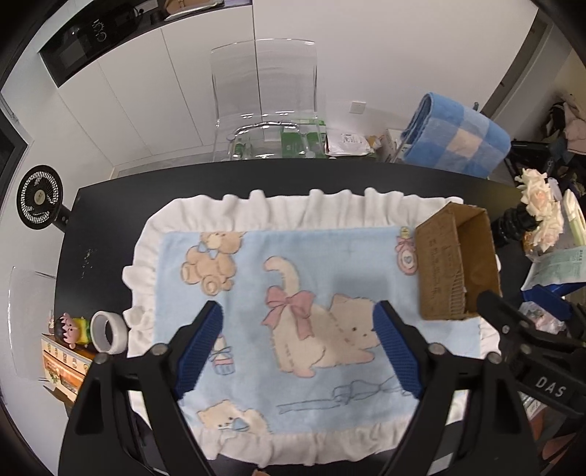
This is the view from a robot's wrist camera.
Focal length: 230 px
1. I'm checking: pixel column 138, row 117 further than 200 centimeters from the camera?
No.
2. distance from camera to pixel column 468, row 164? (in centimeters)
The depth is 65.8 centimeters.
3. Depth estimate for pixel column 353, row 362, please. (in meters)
That's 0.362 meters.
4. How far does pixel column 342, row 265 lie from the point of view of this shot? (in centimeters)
Close to 42.3 centimeters.
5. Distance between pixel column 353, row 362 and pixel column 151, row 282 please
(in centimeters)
That's roughly 42.5 centimeters.
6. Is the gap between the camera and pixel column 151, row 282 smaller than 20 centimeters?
No.
